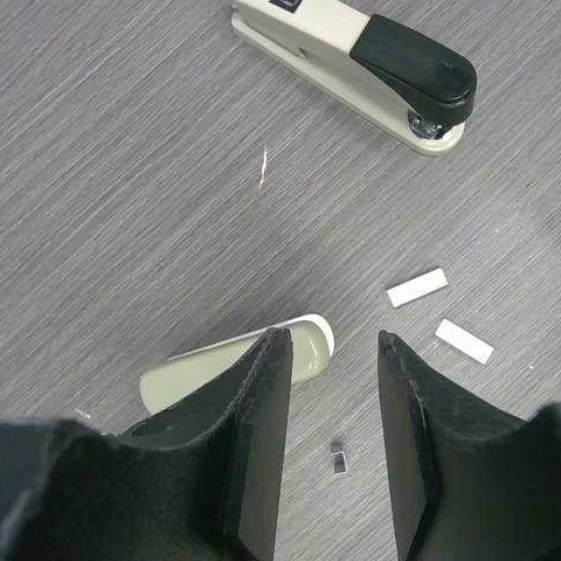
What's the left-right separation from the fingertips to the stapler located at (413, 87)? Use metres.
Right 0.039 m
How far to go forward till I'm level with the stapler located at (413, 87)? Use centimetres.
13.2 cm
